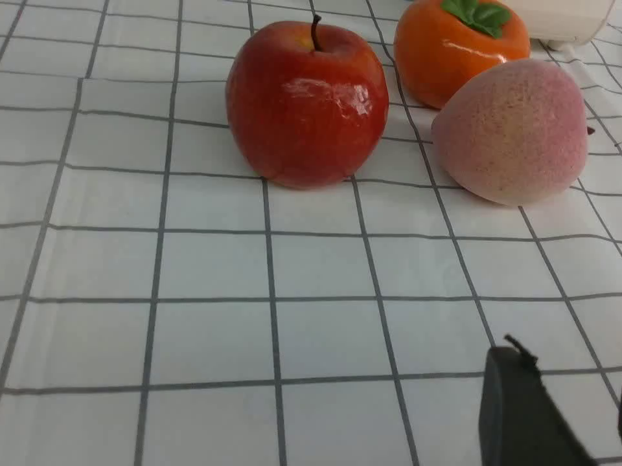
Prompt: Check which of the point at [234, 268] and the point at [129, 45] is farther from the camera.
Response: the point at [129, 45]

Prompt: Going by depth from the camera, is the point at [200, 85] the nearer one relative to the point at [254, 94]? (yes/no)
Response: no

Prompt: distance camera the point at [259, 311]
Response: about 23.4 centimeters

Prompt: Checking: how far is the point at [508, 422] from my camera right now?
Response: about 8.8 centimeters

